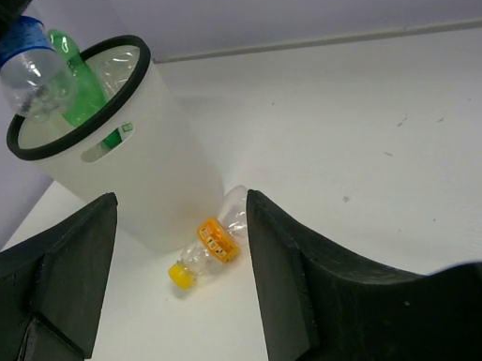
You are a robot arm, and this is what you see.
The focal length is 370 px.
Query: Is the horizontal gap from the blue-capped bottle at (37, 78) to the left edge bigger than half the image width?
Result: No.
Query: Is more or less of the blue-capped bottle at (37, 78) found on the photo's right half than on its left half?
Result: Less.
Query: A list sorted from nearest to farthest from the camera puts the blue-capped bottle at (37, 78) before the green bottle at (91, 98). Is that order correct or wrong?
Result: Correct.
